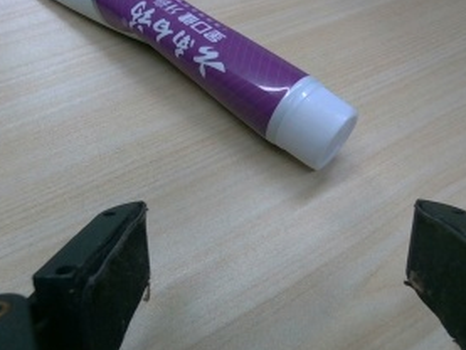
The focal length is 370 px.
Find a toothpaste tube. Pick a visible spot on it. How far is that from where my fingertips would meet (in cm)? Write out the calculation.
Where the fingertips would meet: at (281, 219), depth ≈ 11.4 cm
Toothpaste tube: at (231, 69), depth ≈ 13.9 cm
Ahead = object depth - fingertip depth = 13.9 - 11.4 = 2.5 cm
Right of the fingertips ≈ -1.7 cm
Down from the fingertips ≈ -5.5 cm
Total distance = √(ahead² + right² + down²) = √(2.5² + (-1.7)² + (-5.5)²) = 6.3 cm
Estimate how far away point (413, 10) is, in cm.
21.4
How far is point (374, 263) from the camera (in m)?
0.13
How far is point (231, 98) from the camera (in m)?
0.14
